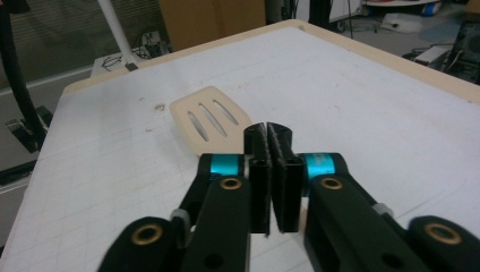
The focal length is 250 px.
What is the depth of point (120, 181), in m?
0.27
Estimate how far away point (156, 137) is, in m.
0.32
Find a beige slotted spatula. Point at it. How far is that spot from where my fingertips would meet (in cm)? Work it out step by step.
Where the fingertips would meet: at (259, 154), depth ≈ 11.2 cm
Beige slotted spatula: at (207, 134), depth ≈ 26.7 cm
Forward = object depth − fingertip depth = 26.7 − 11.2 = 15.5 cm
Right of the fingertips ≈ -4.3 cm
Down from the fingertips ≈ -1.0 cm
Distance = √(forward² + right² + down²) = √(15.5² + (-4.3)² + (-1.0)²) = 16.1 cm
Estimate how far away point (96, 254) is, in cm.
20.6
